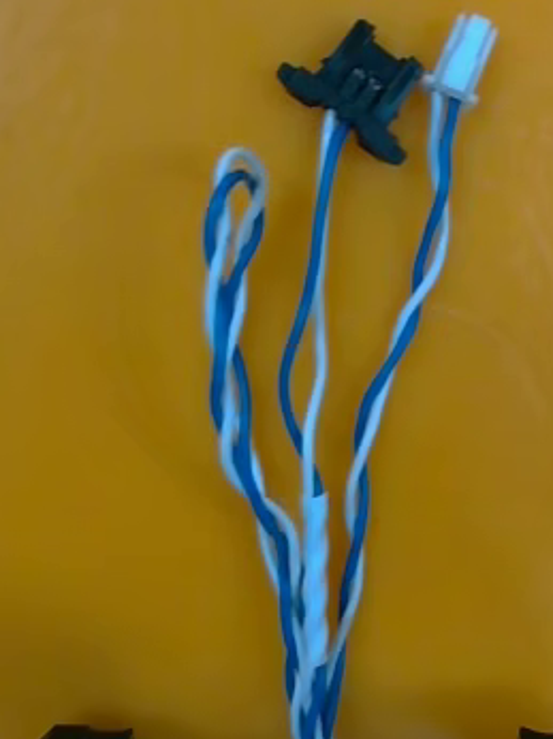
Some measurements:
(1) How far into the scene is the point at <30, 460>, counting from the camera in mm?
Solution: About 97 mm
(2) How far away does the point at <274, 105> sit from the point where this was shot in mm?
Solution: About 89 mm
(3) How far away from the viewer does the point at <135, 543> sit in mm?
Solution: About 99 mm
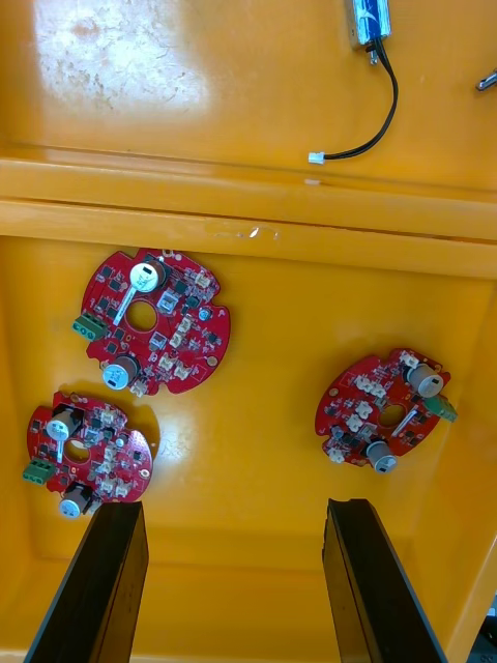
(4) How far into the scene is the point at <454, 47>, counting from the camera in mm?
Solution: About 202 mm
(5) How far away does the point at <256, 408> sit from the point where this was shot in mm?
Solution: About 276 mm
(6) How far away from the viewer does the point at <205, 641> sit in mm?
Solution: About 290 mm
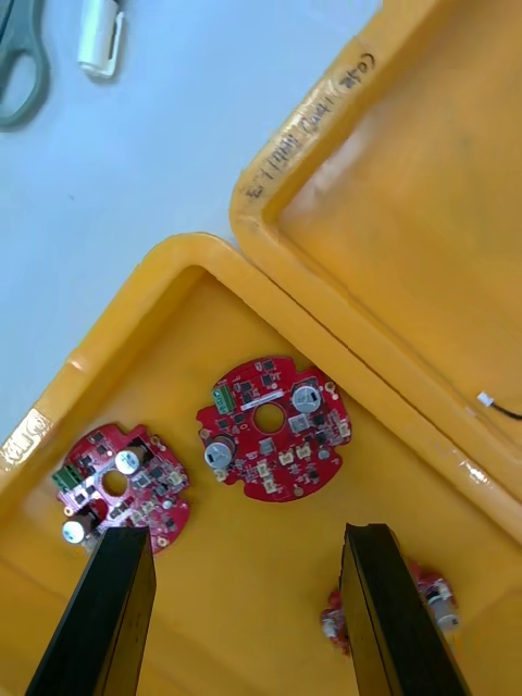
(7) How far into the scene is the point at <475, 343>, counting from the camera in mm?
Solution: About 257 mm
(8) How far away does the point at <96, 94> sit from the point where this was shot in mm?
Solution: About 241 mm
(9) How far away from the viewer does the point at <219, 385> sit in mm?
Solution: About 261 mm
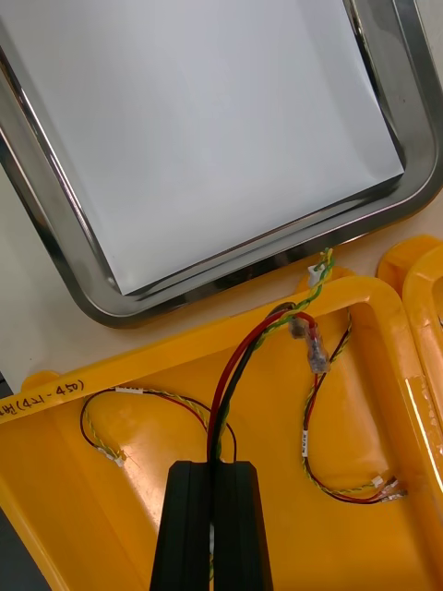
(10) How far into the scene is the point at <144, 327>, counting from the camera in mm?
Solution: About 291 mm
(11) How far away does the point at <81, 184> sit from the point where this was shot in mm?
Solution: About 263 mm
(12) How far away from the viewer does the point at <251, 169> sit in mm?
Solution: About 246 mm
